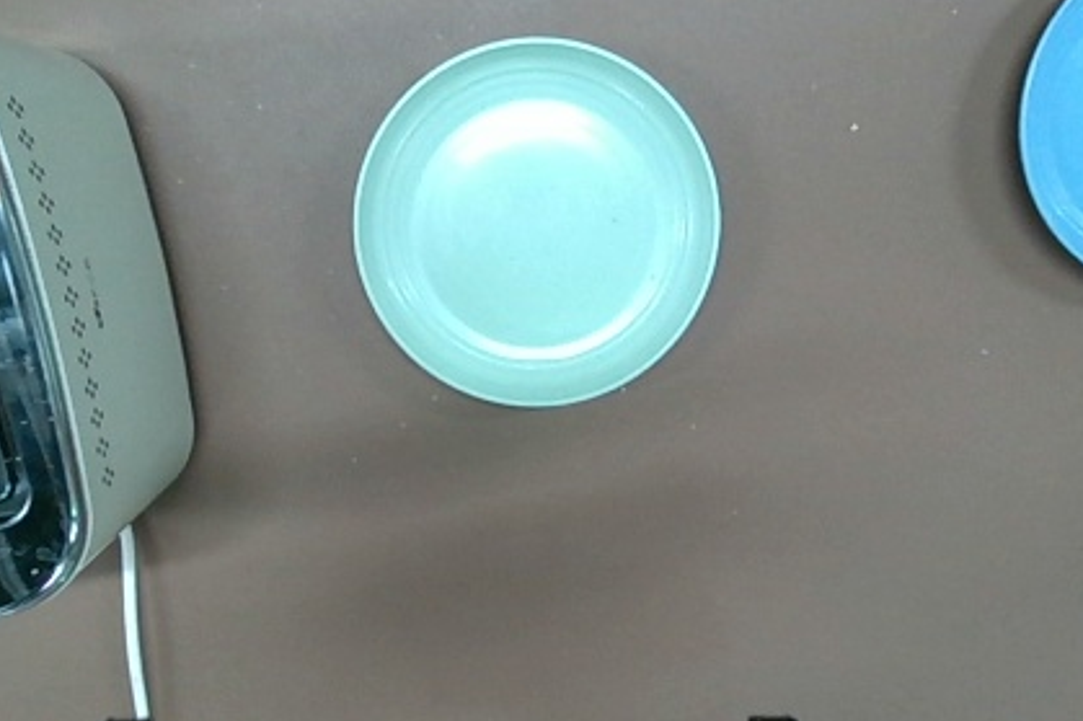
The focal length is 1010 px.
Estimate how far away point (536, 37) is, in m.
0.547
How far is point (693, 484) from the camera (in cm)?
59.5
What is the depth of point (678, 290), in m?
0.558
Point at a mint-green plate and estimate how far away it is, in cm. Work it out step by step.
Pixel: (536, 200)
Endpoints: (355, 222), (719, 222)
Apparent size = 719 − 355 = 364 px
Real size ≈ 19.8 cm
Depth = focal length × real size / apparent size = 1010 × 19.8 / 364 = 54.9 cm
